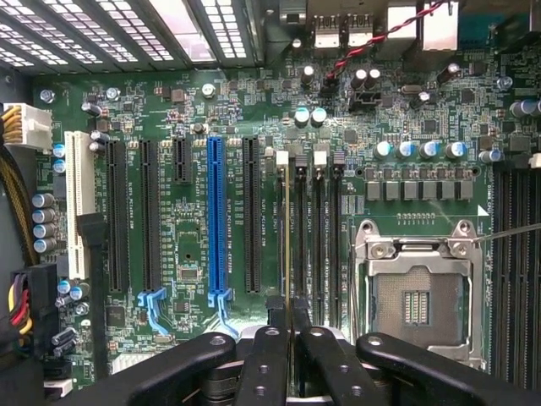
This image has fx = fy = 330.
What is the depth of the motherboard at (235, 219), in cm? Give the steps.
Actual size ≈ 26.5 cm
Edge pixels: (55, 226), (494, 209)
Apparent size = √((494 − 55)² + (226 − 209)²) = 439 px
Depth = focal length × actual size ÷ apparent size = 330 × 26.5 ÷ 439 = 19.9 cm
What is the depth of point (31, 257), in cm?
20.3
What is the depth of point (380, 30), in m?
0.173
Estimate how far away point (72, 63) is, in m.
0.189
